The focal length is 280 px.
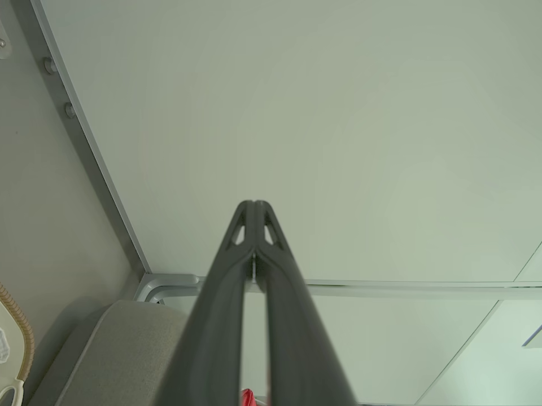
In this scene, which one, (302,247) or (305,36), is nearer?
(305,36)

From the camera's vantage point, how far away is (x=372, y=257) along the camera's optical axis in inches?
31.10

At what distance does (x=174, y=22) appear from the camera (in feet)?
1.499

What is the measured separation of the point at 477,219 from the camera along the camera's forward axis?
67.8cm

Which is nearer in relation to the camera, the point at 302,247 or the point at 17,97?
the point at 17,97

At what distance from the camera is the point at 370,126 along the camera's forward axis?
56.2 cm

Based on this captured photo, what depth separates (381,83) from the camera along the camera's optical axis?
1.673 feet

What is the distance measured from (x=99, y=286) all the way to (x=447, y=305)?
1059mm

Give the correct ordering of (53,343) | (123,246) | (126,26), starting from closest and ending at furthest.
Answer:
(126,26)
(53,343)
(123,246)

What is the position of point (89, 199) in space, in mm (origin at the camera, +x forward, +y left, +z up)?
(677, 477, 9)

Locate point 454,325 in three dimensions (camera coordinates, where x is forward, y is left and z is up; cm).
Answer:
(97.5, -62.5, -41.8)

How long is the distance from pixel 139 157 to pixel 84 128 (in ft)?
0.448

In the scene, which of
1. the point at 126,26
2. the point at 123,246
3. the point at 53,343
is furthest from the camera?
the point at 123,246

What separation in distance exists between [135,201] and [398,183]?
64.3cm

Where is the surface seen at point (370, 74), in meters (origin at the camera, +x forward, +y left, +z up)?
(0.503, -0.182, 0.236)

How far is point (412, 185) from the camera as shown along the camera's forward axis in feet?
2.087

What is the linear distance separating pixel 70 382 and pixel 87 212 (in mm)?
381

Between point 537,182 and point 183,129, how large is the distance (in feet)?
2.533

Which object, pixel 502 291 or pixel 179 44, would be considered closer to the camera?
pixel 179 44

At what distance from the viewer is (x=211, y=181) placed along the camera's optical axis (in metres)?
0.652

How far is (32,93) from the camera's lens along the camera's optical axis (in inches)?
19.66

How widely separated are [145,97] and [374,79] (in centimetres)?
44.9

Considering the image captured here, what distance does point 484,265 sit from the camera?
2.595ft
